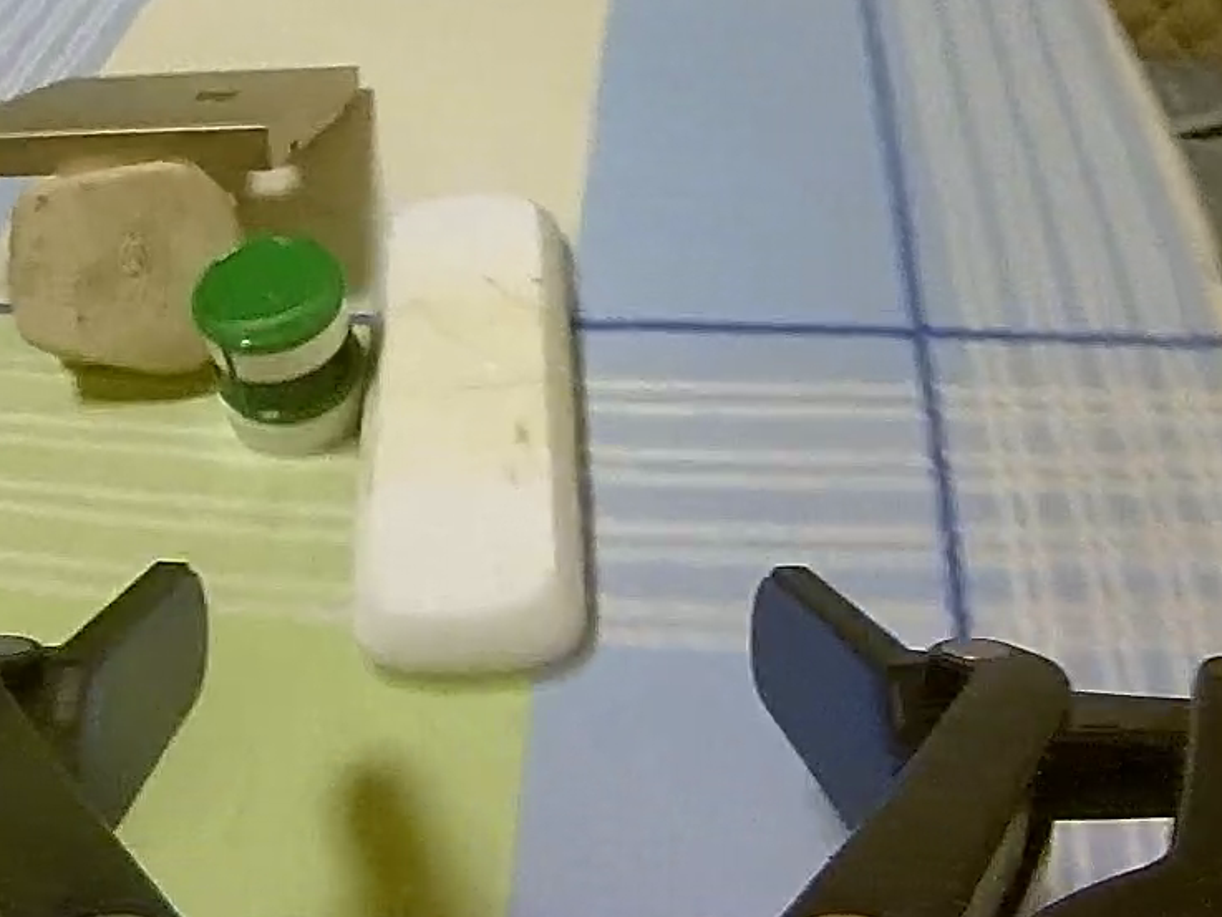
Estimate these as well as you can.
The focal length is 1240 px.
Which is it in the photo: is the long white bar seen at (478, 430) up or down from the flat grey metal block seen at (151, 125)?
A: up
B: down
B
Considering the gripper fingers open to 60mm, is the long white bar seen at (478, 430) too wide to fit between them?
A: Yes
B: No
B
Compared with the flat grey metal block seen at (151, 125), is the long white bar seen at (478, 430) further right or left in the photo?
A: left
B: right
B
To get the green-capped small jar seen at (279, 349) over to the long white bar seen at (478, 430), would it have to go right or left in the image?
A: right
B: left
A
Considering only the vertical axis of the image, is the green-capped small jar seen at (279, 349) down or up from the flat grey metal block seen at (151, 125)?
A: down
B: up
A
